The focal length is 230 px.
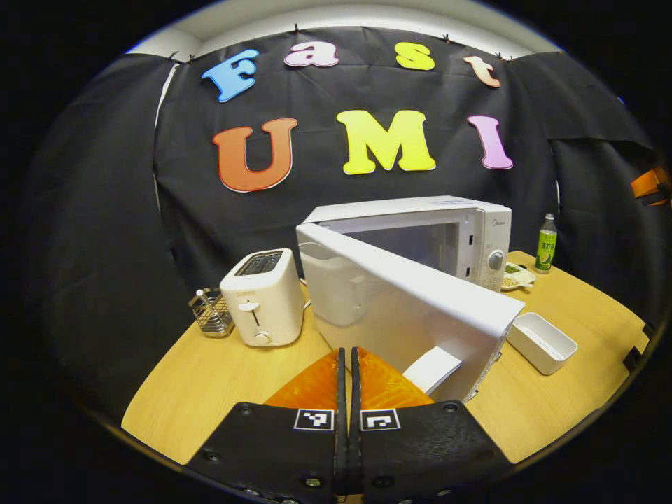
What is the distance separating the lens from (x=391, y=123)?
0.682 m

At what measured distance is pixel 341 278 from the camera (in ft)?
0.754

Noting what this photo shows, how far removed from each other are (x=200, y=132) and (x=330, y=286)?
800mm

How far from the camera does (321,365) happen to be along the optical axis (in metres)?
0.117

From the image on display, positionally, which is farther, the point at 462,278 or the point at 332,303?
the point at 462,278

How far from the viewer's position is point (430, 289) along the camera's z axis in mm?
125

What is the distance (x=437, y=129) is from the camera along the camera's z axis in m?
0.678

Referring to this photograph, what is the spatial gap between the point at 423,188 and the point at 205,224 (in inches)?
31.13

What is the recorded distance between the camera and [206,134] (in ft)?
1.969

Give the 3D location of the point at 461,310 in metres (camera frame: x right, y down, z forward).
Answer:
(0.066, 0.035, 0.101)

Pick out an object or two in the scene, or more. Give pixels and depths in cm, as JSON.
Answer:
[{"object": "small divided dish", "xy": [519, 276], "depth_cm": 47.6}, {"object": "white microwave oven", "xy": [460, 230], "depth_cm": 37.9}, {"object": "green-labelled bottle", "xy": [545, 243], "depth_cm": 43.3}, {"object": "microwave door", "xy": [397, 308], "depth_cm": 15.0}, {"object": "wooden bench", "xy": [202, 379], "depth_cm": 28.7}, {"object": "white toaster", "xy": [260, 297], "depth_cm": 34.7}]

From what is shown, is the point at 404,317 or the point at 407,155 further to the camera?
the point at 407,155

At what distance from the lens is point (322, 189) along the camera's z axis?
72.5 cm

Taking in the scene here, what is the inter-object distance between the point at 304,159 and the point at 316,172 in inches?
2.68

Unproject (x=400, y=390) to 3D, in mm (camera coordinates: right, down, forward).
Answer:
(29, 75, 83)

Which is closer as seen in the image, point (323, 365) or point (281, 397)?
point (281, 397)

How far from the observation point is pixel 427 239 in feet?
1.616

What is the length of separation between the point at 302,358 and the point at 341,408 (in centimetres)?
31.5
